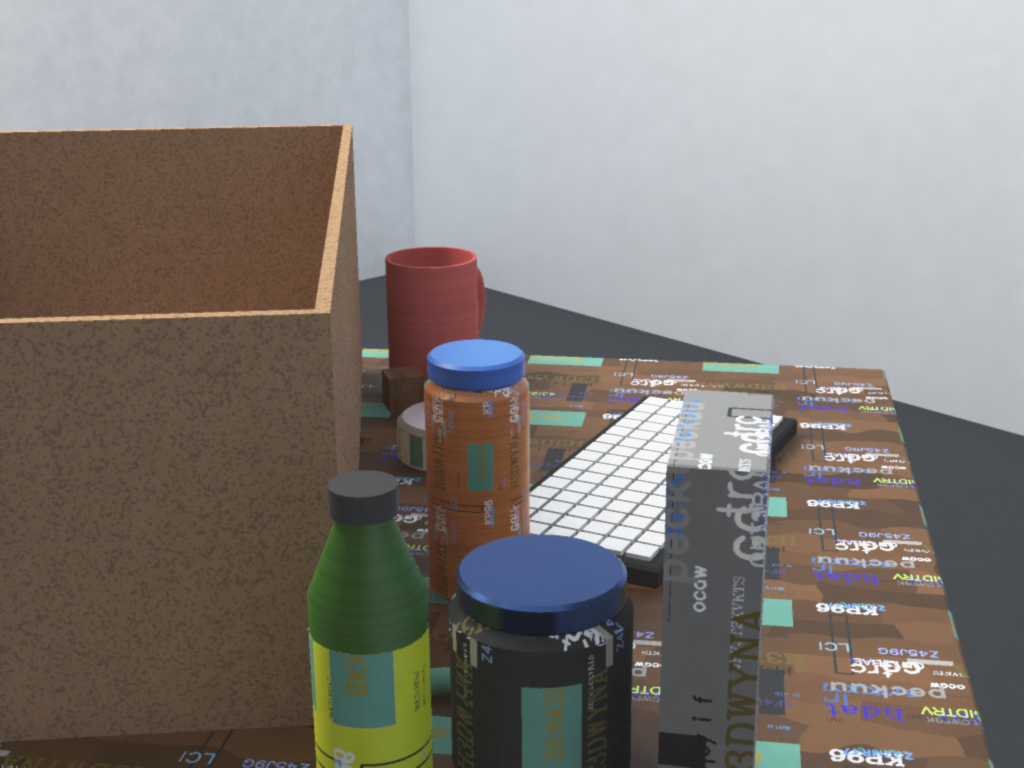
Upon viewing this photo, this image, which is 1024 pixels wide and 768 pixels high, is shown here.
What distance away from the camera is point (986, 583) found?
2903mm

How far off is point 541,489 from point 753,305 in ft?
10.94

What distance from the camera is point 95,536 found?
0.71 m

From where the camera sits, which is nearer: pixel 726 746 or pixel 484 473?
pixel 726 746

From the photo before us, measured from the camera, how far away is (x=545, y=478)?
1.03 meters

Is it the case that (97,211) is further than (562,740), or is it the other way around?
(97,211)

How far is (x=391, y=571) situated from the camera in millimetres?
616

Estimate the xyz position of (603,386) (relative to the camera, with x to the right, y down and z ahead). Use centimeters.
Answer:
(8.0, 0.2, 126.2)

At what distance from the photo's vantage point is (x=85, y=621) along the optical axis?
2.361 feet

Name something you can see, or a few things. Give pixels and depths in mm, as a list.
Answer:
- mug (431,302): 1209 mm
- bottle (369,634): 613 mm

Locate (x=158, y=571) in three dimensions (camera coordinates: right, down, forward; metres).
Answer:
(-0.174, 0.092, 0.715)

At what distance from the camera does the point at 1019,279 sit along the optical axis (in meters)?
3.60

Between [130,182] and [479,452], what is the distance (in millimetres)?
551

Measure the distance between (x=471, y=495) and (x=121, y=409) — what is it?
0.755 feet

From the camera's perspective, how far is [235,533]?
0.71m

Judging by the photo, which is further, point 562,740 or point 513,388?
point 513,388

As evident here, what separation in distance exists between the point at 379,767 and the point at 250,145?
728 millimetres

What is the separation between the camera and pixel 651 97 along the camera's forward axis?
4.36 metres
